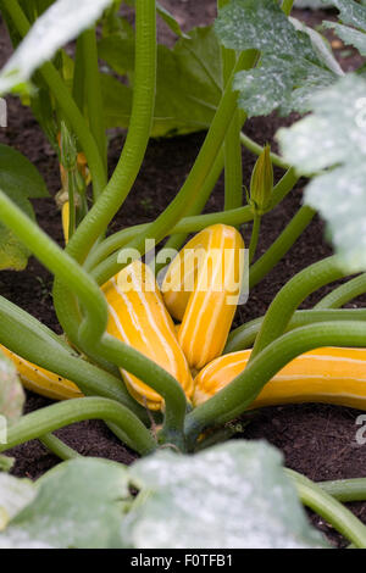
Next: depth of the striped yellow squash fruit at (145, 329) minus depth of the green leaf at (217, 501).
=> approx. 39.2 centimeters
Pixel (205, 245) and pixel (361, 176): which of them is farther from the lens?
=> pixel (205, 245)
Find the difference in distance from the camera, pixel (150, 337) versus pixel (104, 341).
=> approx. 20.3 centimeters
is the green stem at (200, 162) closer than 60 centimeters to the camera
Return a boolean.
=> false
Let me check the distance from the striped yellow squash fruit at (145, 329) to the green leaf at (217, 501).
=> approx. 40.9 centimeters
